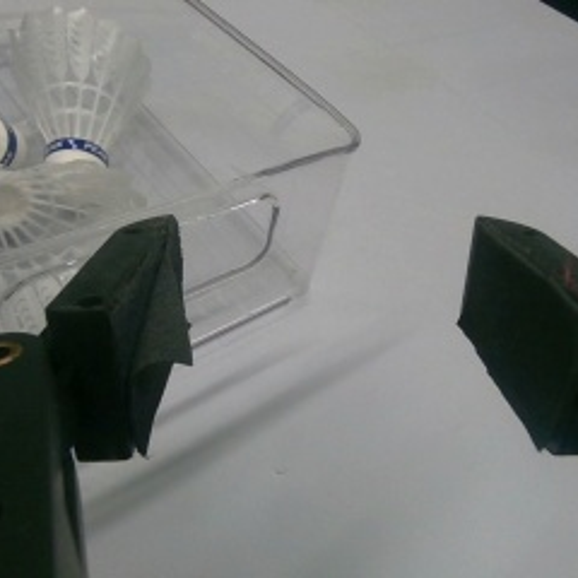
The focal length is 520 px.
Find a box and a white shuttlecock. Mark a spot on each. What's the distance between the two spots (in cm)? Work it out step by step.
Box: at (237, 148), depth: about 29.5 cm
White shuttlecock: at (80, 63), depth: about 22.3 cm
Offset in the image plane: about 6.1 cm
Depth offset = 29.5 - 22.3 = 7.2 cm
Total distance = sqrt(offset in the image plane^2 + depth offset^2) = sqrt(6.1^2 + 7.2^2) = 9.4 cm
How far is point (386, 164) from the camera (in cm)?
31.5
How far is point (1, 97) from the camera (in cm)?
28.0
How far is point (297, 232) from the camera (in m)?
0.191
